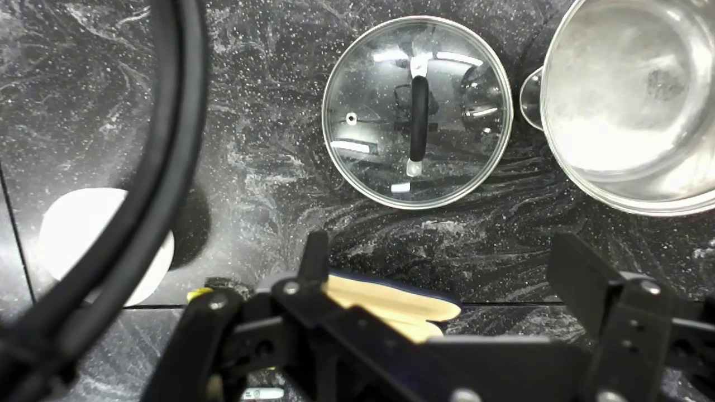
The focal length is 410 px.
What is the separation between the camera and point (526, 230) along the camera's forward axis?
0.391 meters

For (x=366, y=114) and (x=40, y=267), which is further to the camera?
(x=40, y=267)

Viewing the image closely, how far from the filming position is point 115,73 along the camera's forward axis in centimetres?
38.9

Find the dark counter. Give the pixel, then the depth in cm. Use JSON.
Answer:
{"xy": [268, 140], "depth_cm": 39.1}

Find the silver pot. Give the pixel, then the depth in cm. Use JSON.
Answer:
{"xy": [625, 100], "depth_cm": 35.7}

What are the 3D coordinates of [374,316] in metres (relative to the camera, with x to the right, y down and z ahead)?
(0.003, 0.027, 0.095)

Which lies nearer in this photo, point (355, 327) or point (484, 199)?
point (355, 327)

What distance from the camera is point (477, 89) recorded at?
0.365m

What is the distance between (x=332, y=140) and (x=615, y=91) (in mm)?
252

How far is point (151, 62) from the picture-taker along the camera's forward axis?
383 millimetres

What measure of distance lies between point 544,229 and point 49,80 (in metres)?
0.496

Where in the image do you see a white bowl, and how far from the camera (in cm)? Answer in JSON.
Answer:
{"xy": [84, 229], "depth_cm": 39.1}

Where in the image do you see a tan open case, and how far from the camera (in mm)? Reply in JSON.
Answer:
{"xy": [391, 297], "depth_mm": 374}

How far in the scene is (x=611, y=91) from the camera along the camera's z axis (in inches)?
14.01

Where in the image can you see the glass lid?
(419,118)

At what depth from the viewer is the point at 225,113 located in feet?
1.276

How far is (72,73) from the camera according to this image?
392mm

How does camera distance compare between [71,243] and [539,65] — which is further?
[71,243]

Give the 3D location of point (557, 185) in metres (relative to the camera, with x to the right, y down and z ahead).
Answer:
(0.182, -0.016, 0.379)

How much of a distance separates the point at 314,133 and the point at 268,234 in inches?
4.46

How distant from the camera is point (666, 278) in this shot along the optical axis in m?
0.390

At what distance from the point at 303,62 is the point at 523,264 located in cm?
28.3
